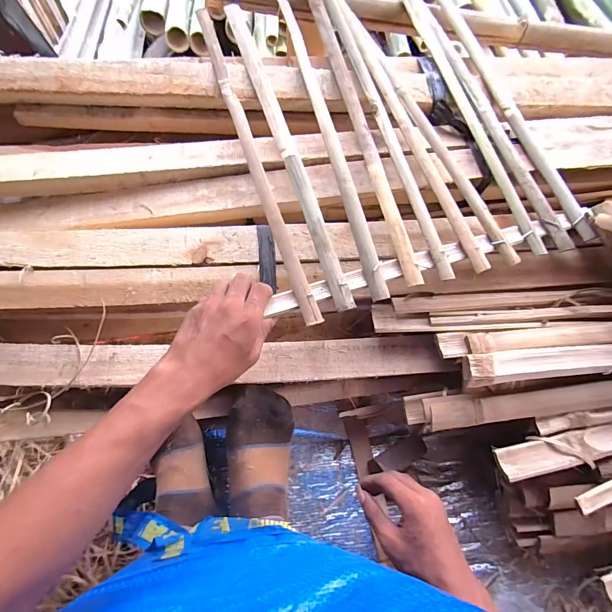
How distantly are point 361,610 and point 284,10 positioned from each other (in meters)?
0.705

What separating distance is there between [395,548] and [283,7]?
2.367 ft

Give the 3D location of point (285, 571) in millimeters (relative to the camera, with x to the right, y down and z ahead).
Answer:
(-16, 212, 288)

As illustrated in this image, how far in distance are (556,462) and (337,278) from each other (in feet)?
1.067

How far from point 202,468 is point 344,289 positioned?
27.9 cm

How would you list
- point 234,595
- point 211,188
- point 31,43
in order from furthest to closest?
point 31,43, point 211,188, point 234,595

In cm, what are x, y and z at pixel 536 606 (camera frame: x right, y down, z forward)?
(28.0, 36.5, 44.4)

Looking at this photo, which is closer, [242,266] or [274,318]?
[274,318]

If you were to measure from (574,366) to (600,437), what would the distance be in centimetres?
9.1

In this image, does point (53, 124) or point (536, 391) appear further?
point (53, 124)

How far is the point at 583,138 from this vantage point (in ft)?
1.720

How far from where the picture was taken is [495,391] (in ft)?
1.486

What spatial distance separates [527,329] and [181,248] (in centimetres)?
44.4

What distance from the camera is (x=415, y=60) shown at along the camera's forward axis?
55.3cm

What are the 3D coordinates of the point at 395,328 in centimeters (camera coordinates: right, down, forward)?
(10.9, 2.8, 44.6)

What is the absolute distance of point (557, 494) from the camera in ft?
1.413

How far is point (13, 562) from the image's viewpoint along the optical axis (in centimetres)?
22.4

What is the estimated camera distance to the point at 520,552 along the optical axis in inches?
18.55

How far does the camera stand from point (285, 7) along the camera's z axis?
0.543 metres

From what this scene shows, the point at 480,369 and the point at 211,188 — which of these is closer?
the point at 480,369

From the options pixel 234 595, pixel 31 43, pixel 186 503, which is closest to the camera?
pixel 234 595

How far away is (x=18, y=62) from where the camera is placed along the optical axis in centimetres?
48.3

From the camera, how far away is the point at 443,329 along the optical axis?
454mm
